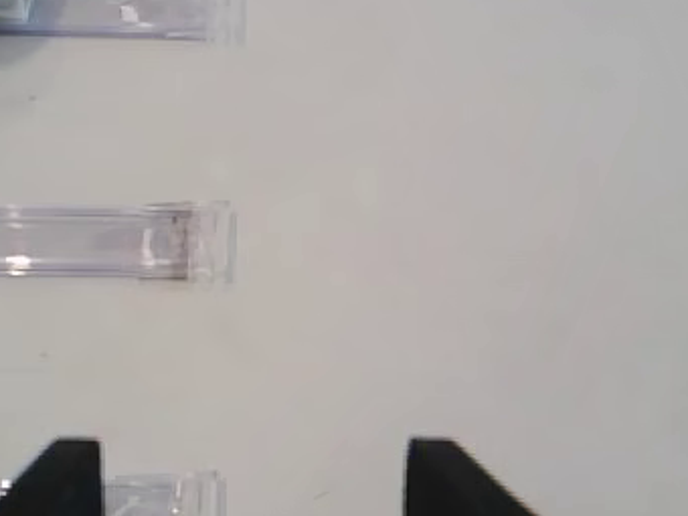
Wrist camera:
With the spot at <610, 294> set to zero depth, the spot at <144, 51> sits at 6 cm.
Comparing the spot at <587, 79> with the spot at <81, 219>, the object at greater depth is the spot at <587, 79>.
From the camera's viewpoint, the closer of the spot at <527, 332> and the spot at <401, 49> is the spot at <527, 332>.
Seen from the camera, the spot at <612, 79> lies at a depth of 47 cm.
